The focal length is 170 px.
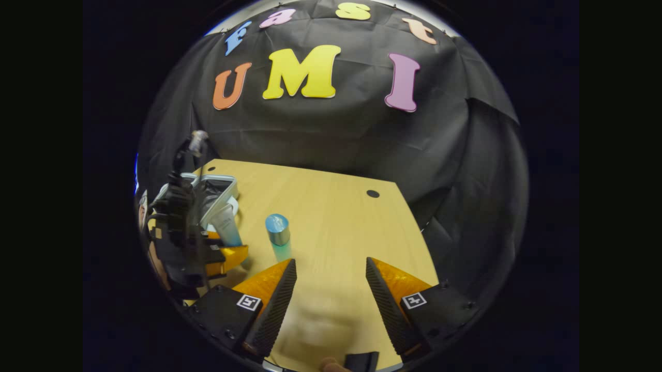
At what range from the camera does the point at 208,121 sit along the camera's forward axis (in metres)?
0.719

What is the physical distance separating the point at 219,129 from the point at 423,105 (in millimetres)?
1113

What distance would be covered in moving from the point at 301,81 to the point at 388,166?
0.595 m

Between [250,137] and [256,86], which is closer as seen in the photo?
[256,86]

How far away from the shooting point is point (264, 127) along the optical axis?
687 millimetres

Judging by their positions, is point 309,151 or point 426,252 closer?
point 426,252

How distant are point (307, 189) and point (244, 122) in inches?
21.34

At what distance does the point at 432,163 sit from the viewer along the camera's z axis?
2.330 feet

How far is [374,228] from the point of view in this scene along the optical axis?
460 mm

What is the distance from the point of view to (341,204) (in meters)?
0.547

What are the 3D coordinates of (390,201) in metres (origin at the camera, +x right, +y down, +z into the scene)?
(0.231, 0.057, 0.602)

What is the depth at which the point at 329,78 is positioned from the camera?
51.8cm

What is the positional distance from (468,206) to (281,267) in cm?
97.1

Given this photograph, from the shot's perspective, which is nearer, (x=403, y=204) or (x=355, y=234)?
(x=355, y=234)

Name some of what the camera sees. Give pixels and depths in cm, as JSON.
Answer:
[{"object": "bottle", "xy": [279, 237], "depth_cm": 22.8}]

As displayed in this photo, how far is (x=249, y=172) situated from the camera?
0.680 meters

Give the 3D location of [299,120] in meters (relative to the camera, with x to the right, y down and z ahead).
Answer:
(-0.142, -0.339, 0.643)

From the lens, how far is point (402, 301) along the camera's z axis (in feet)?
0.214
